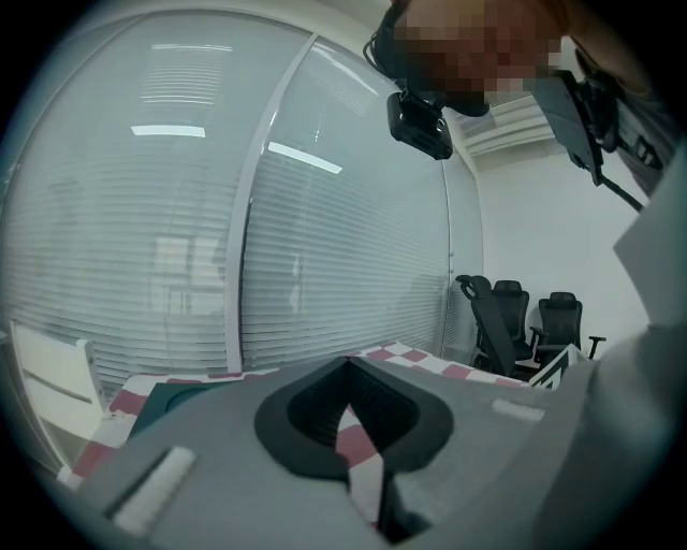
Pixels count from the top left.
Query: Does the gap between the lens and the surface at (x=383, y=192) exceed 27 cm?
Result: yes
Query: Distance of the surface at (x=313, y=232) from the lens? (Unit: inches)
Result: 16.5 in
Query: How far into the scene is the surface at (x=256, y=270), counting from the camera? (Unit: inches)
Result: 13.6 in
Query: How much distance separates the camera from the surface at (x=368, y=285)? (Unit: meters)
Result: 0.529 m
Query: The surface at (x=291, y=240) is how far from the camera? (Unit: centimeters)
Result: 38.9 cm
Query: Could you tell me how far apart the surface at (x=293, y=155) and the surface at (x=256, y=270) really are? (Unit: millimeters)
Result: 328 mm
